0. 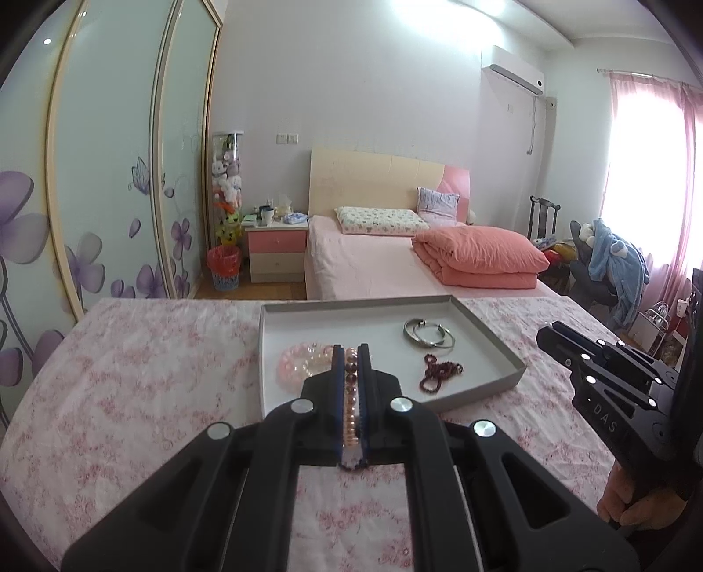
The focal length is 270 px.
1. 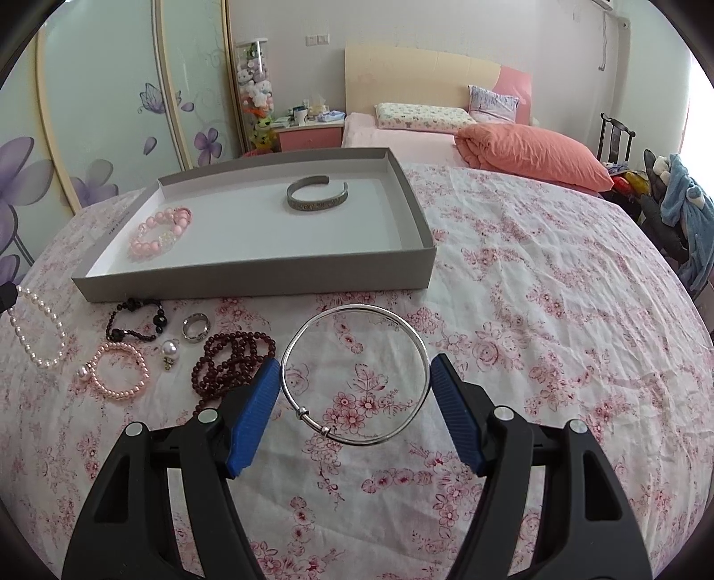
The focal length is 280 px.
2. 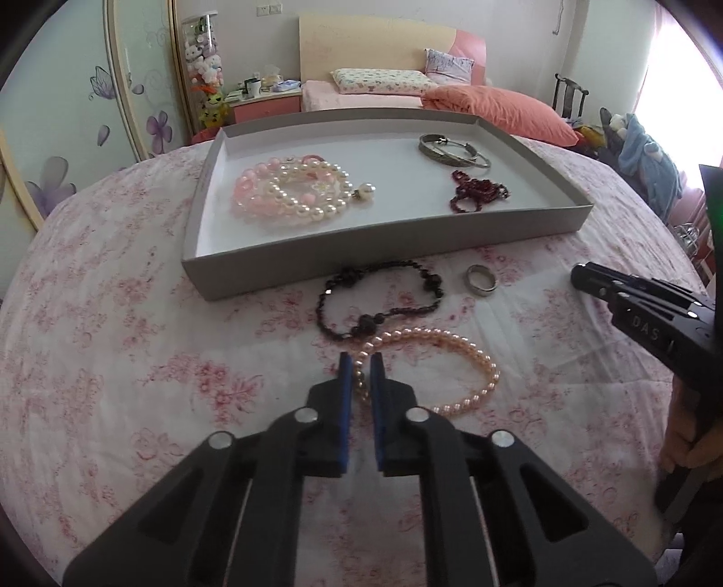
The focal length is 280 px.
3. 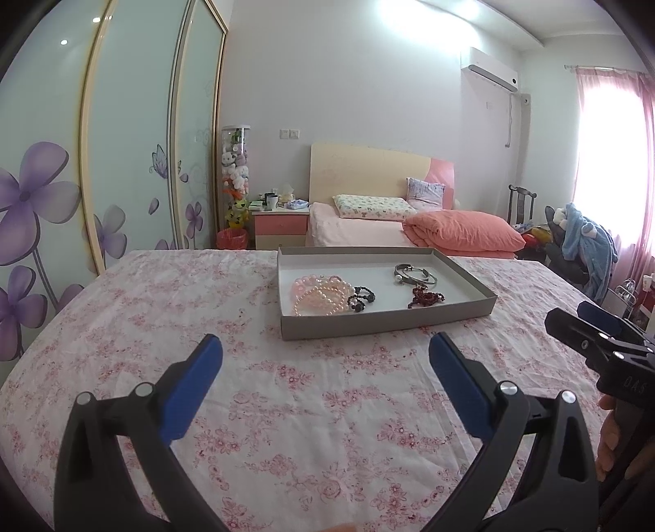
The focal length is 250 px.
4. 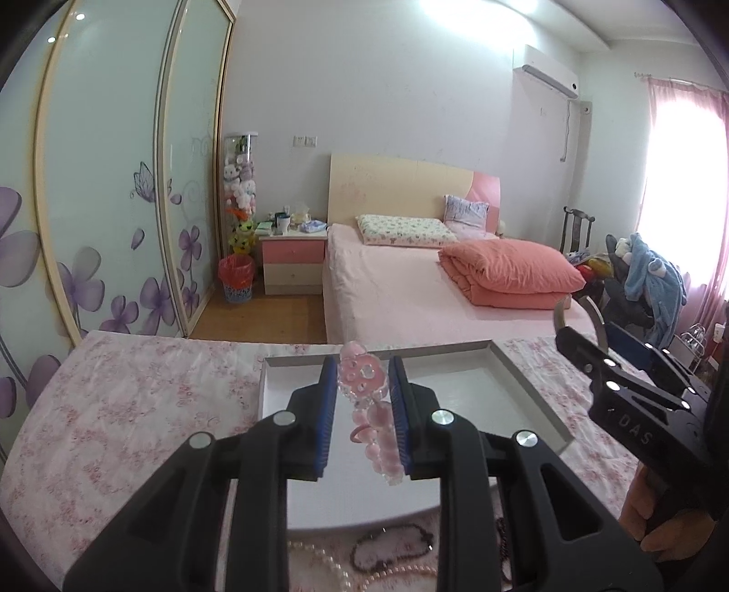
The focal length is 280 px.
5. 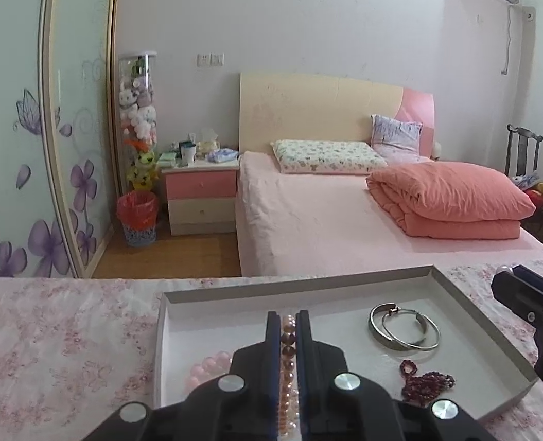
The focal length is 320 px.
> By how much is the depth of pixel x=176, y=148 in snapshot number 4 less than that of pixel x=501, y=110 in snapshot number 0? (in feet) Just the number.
3.0
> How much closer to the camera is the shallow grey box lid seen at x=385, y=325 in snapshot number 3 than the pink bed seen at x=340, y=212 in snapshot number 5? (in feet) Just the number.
3.4
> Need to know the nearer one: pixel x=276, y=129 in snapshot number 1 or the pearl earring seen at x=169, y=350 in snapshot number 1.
pearl earring seen at x=169, y=350 in snapshot number 1
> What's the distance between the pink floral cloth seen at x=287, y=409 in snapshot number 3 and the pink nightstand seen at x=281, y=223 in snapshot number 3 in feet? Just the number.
6.3
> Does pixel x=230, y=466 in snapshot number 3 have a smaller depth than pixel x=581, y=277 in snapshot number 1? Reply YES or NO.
YES
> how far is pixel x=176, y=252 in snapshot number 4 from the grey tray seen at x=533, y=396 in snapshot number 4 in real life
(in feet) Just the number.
5.5
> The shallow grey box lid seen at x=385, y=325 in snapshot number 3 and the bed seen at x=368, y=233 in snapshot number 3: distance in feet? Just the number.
4.6
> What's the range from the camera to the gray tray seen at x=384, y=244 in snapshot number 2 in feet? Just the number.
0.5
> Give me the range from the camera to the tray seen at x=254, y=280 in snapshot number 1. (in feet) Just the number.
0.6
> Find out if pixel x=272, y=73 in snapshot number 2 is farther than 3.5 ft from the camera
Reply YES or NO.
YES
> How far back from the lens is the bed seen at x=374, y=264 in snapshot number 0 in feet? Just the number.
4.7
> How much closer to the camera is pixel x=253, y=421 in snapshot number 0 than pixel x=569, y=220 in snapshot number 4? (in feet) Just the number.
6.0
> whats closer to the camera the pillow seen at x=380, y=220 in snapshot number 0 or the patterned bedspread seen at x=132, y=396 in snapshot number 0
patterned bedspread
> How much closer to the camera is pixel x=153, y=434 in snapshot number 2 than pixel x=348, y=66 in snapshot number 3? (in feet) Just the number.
5.5
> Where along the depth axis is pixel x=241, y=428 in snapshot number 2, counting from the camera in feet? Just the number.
0.3
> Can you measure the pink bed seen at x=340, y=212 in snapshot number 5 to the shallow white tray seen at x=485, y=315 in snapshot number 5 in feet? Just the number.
3.5
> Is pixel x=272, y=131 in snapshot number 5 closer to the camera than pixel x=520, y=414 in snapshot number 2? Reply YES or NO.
NO
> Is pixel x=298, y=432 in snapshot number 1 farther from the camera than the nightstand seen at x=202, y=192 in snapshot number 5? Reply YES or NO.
NO
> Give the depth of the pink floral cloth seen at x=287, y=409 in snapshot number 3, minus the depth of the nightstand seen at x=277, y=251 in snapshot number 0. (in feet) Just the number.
-5.8
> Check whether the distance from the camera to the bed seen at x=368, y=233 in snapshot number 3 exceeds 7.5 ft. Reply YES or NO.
NO
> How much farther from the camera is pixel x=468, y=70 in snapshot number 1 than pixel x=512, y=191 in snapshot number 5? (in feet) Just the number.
1.0
